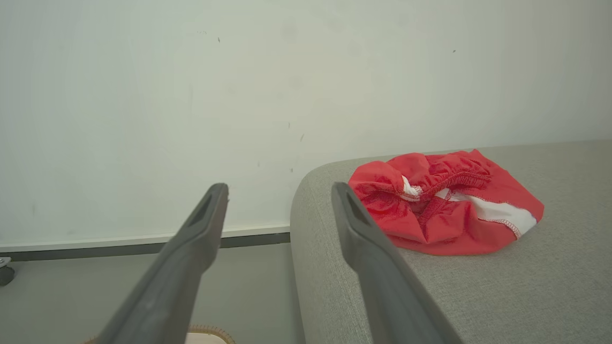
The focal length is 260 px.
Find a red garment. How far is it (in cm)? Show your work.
Location: (449, 205)
Opposite edges: (444, 154), (449, 254)
Size in pixels = sqrt((449 - 444)**2 + (254 - 154)**2) = 100 px
Physical size ~ 12.3 cm
Distance from the camera = focal length * physical size / size in pixels = 260 * 12.3 / 100 = 32.0 cm
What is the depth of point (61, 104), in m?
0.616
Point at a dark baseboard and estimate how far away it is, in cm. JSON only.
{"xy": [265, 238], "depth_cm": 81.5}
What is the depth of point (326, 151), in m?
0.703
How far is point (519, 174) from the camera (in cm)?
44.3
